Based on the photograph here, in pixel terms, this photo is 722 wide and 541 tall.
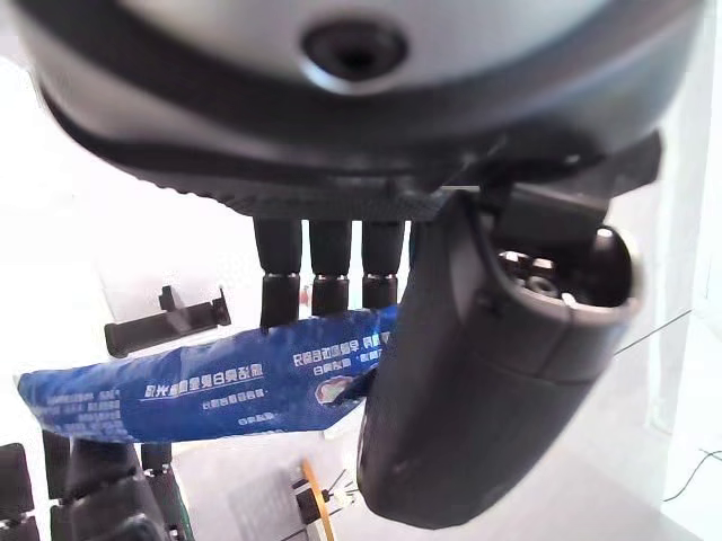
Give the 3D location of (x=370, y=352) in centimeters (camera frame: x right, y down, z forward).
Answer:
(0.3, 2.2, 11.3)

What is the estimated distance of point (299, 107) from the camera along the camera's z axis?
4.4 centimetres

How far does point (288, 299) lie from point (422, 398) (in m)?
0.10

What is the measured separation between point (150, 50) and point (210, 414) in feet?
0.35

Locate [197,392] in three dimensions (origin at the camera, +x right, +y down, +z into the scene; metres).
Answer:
(-0.058, 0.038, 0.122)

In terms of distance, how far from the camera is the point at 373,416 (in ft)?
0.28

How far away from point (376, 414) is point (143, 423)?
9.6 cm

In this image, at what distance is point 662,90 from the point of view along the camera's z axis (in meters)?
0.04

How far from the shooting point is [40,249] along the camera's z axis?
1.397 feet

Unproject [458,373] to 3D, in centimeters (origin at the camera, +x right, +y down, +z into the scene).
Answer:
(1.7, 1.5, 6.1)

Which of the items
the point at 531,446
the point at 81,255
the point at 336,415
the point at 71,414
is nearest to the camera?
the point at 531,446

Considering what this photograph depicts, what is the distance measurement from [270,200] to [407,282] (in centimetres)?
3.2

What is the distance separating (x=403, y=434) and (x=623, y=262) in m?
0.05

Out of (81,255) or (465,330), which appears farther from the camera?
(81,255)

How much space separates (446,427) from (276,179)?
2.18 inches

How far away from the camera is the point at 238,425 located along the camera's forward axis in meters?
0.12

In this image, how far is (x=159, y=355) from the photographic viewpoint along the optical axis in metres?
0.14

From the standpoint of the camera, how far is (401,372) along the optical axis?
73mm

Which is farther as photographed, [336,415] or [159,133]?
[336,415]

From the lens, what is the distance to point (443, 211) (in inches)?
2.33

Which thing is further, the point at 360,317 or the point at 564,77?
the point at 360,317

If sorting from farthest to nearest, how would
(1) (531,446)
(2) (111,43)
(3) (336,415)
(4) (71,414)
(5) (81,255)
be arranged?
1. (5) (81,255)
2. (4) (71,414)
3. (3) (336,415)
4. (1) (531,446)
5. (2) (111,43)

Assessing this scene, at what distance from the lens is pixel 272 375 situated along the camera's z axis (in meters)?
0.11
